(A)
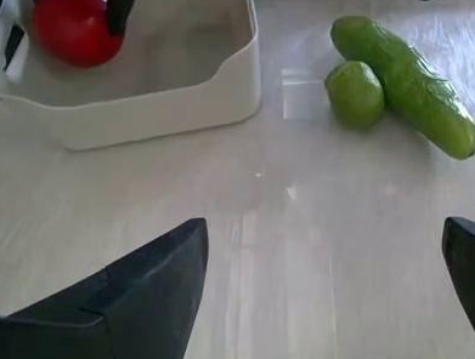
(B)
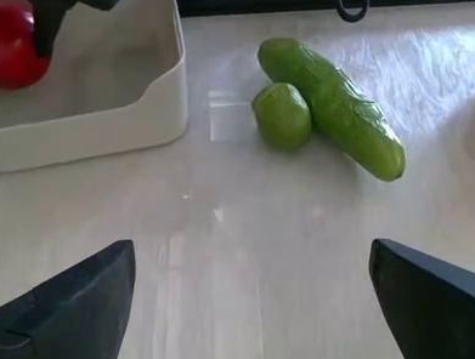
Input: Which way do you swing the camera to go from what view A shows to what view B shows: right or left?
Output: right
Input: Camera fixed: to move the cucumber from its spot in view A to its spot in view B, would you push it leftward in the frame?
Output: yes
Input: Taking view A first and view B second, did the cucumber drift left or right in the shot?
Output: left
